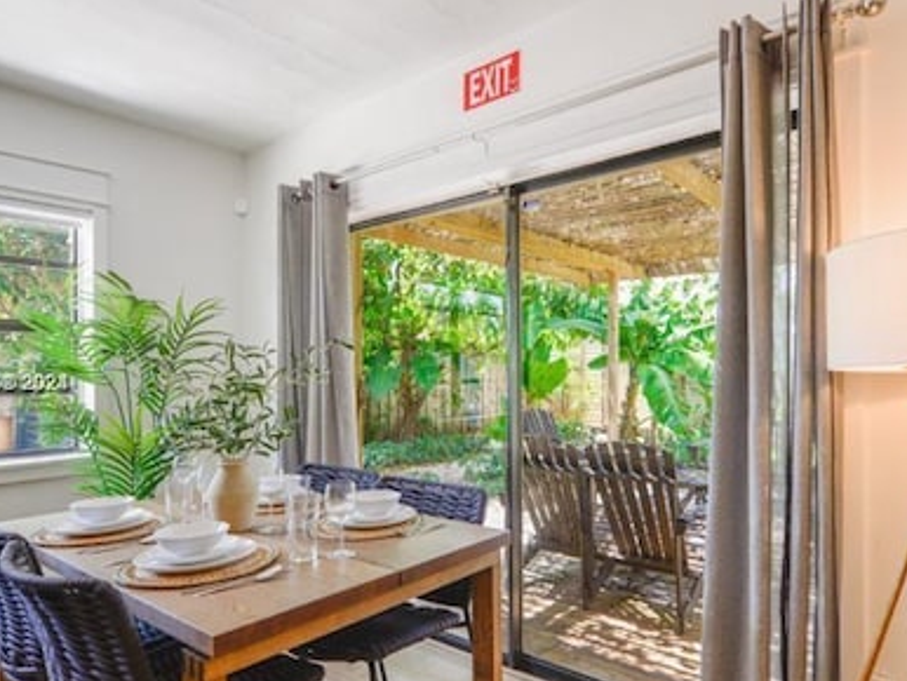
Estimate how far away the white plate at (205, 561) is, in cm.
147.7
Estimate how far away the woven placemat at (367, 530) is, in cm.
181.3
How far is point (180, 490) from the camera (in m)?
1.82
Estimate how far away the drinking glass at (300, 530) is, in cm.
167.0
